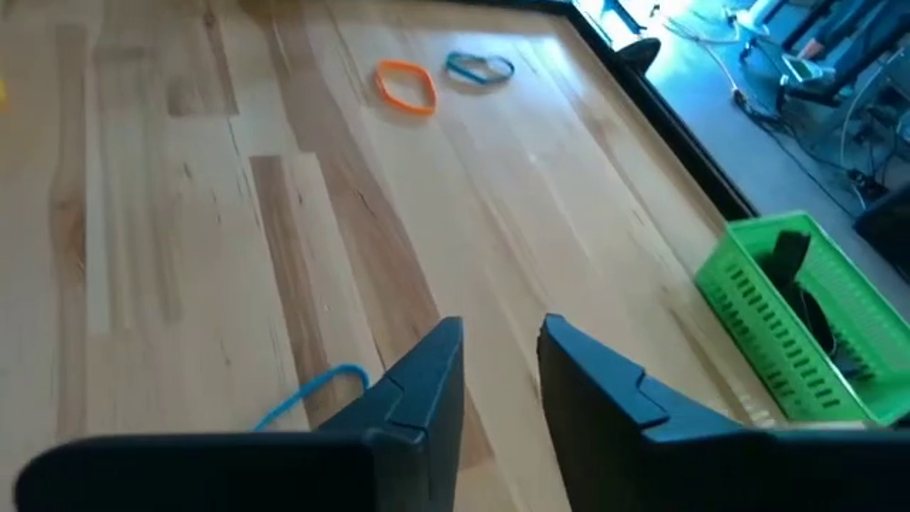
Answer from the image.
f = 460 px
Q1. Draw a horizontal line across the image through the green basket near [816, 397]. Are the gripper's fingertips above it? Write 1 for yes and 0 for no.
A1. 1

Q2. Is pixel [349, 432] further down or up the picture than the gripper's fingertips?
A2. Down

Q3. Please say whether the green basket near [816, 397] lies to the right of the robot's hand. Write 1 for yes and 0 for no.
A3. 1

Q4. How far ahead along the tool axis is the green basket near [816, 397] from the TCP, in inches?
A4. Roughly 6.1 inches

